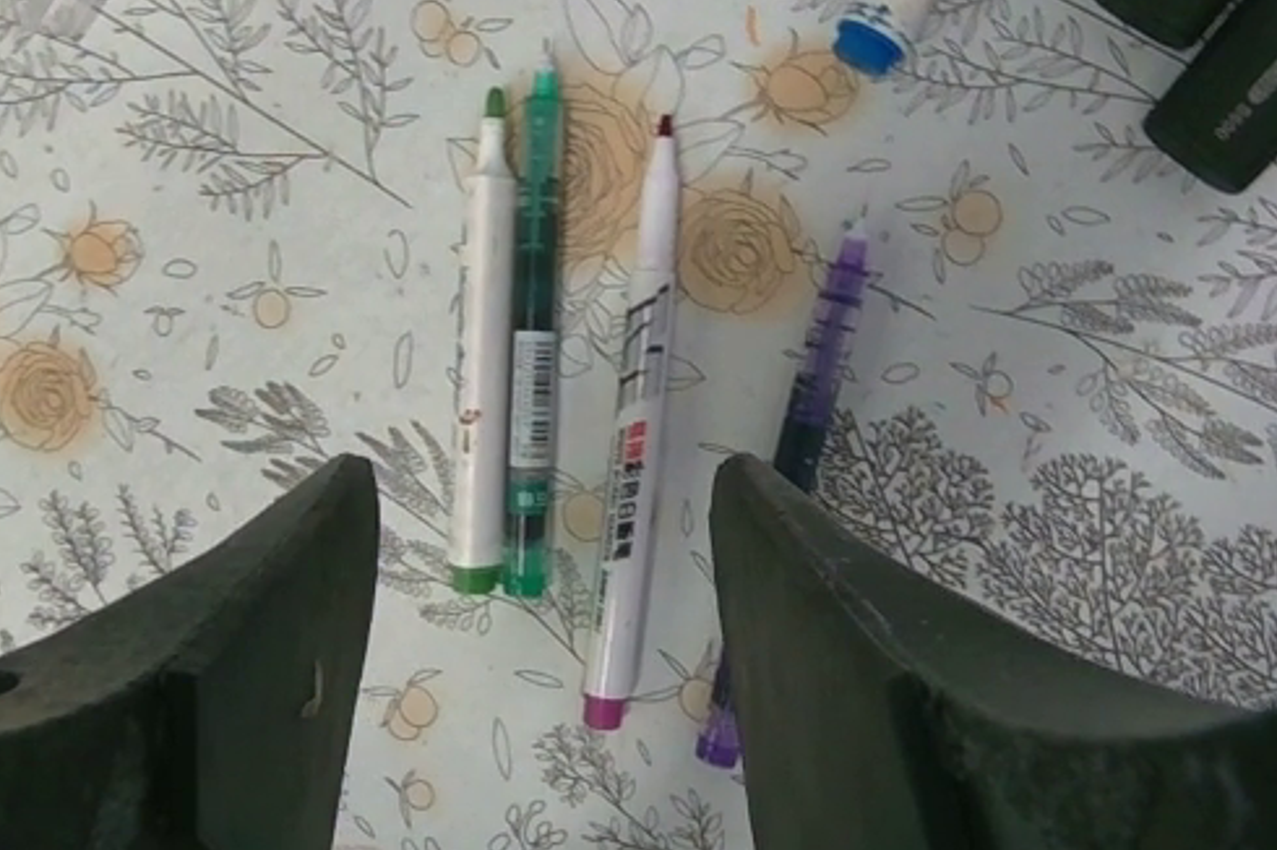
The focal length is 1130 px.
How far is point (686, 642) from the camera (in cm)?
25.0
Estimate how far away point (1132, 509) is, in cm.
23.3
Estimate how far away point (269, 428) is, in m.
0.268
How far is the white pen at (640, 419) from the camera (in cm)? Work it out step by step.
Physical span ≈ 12.9 cm
Edge pixels: (607, 727), (672, 134)
Span in pixels = sqrt((672 - 607)^2 + (727 - 134)^2) = 597 px
Distance from the camera = focal length * physical span / span in pixels = 1130 * 12.9 / 597 = 24.4 cm
